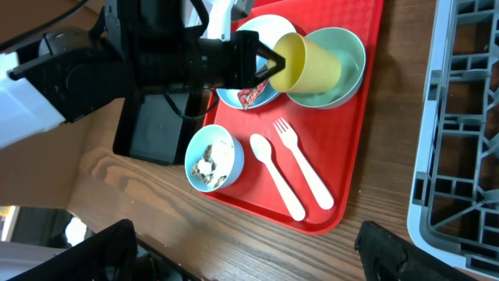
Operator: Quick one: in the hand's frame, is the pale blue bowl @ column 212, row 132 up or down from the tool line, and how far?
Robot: You'd move 4.5 in down.
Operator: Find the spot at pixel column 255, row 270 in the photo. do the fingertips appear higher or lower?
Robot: The fingertips are higher in the photo.
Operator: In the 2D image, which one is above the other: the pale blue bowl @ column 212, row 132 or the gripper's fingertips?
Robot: The pale blue bowl @ column 212, row 132 appears above the gripper's fingertips in the 2D image.
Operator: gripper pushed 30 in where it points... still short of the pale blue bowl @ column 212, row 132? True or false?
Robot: False.
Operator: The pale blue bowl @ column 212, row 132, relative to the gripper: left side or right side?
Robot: That's left.
